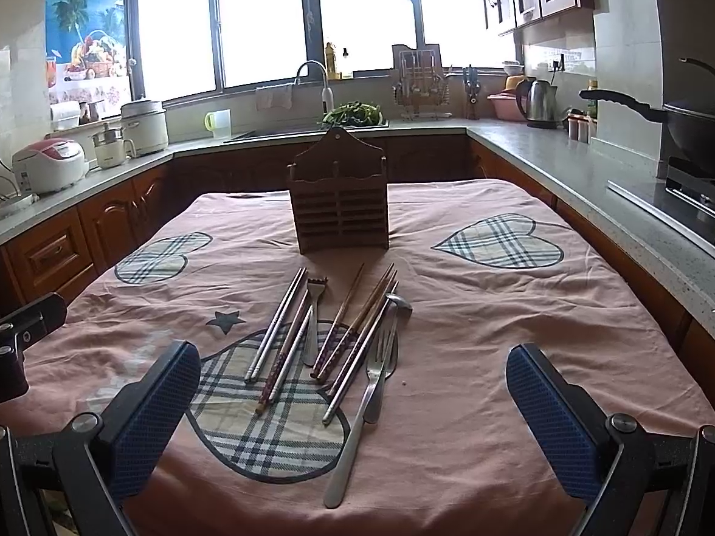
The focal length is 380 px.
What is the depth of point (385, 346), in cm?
35.5
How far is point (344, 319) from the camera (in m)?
0.41
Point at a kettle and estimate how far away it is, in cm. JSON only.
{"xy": [537, 110], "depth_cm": 149.3}
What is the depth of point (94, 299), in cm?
46.4
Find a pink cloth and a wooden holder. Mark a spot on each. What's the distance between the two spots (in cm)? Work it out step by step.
Pink cloth: at (456, 494), depth ~ 19.5 cm
Wooden holder: at (337, 182), depth ~ 54.5 cm
Difference across the image ~ 26.2 cm
Depth difference = 54.5 - 19.5 = 35.0 cm
Total distance = sqrt(difference across the image**2 + depth difference**2) = sqrt(26.2**2 + 35.0**2) = 43.7 cm
